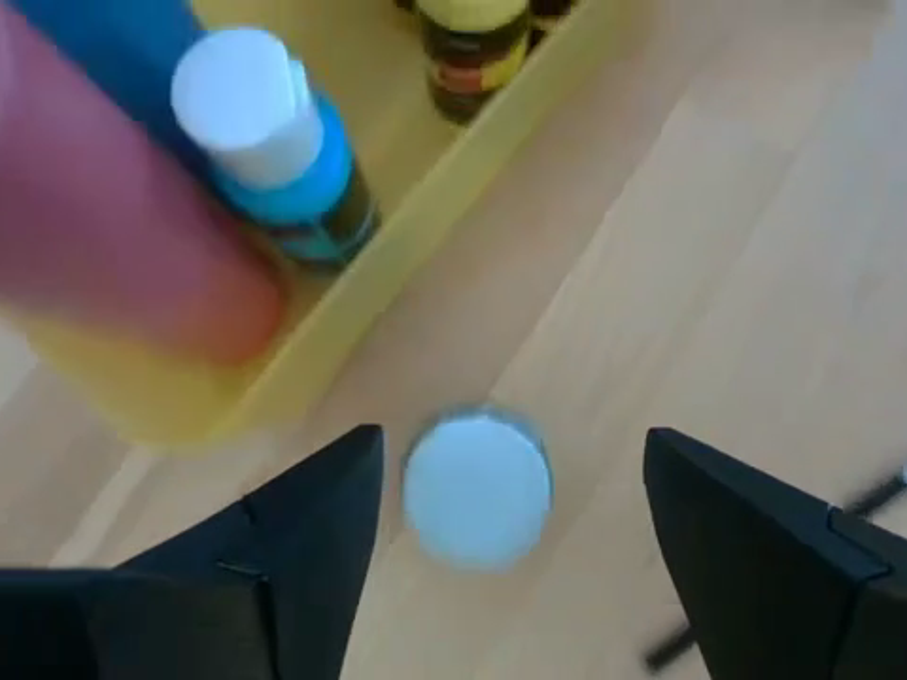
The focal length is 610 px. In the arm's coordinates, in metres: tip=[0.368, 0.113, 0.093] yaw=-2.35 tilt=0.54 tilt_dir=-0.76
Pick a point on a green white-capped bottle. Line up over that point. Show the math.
Green white-capped bottle: pixel (479, 490)
Where the gripper would land: (511, 452)
Gap right in the image ≈ -0.006 m
Gap up in the image ≈ -0.006 m
Image right, in the arm's axes = (cos(yaw), sin(yaw)) = (cos(-2.35), sin(-2.35)) = (-0.703, -0.711)
Image up, in the arm's axes = (-sin(yaw), cos(yaw)) = (0.711, -0.703)
Move = gap right × image right + gap up × image up = -0.006 × (-0.703, -0.711) + (-0.006) × (0.711, -0.703) = (0.000, 0.008) m
Goal = tip + move = (0.368, 0.113) + (0.000, 0.008) = (0.368, 0.121) m
Distance to move = √(0.000² + 0.008²) = 0.008 m
Already lined up (within 0.02 m)? 0.008 < 0.02, so yes
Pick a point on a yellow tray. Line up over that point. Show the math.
Yellow tray: pixel (410, 208)
Where the gripper would land: (511, 452)
Gap right in the image ≈ -0.022 m
Gap up in the image ≈ 0.062 m
Image right, in the arm's axes = (cos(yaw), sin(yaw)) = (cos(-2.35), sin(-2.35)) = (-0.703, -0.711)
Image up, in the arm's axes = (-sin(yaw), cos(yaw)) = (0.711, -0.703)
Move = gap right × image right + gap up × image up = -0.022 × (-0.703, -0.711) + 0.062 × (0.711, -0.703) = (0.060, -0.028) m
Goal = tip + move = (0.368, 0.113) + (0.060, -0.028) = (0.428, 0.085) m
Distance to move = √(0.060² + (-0.028)²) = 0.066 m
Already lined up (within 0.02 m)? 0.066 ≥ 0.02, so no
